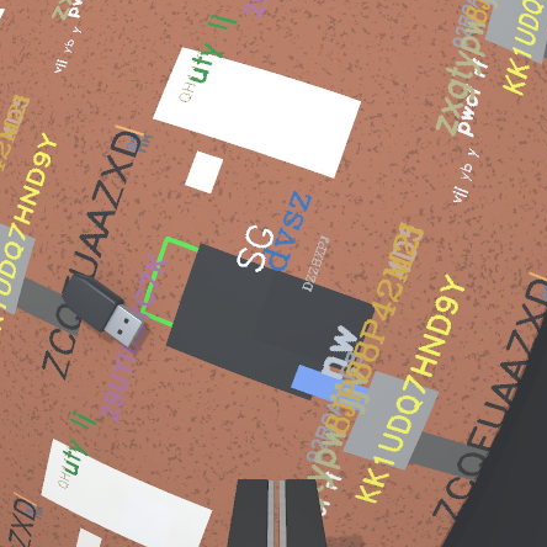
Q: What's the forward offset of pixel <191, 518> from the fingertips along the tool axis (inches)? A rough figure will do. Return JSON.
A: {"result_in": 2}
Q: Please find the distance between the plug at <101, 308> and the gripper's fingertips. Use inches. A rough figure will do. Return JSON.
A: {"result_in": 4}
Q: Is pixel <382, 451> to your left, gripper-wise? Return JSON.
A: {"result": false}
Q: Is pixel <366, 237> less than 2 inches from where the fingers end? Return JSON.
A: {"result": false}
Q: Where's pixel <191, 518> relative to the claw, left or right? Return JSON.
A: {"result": "left"}
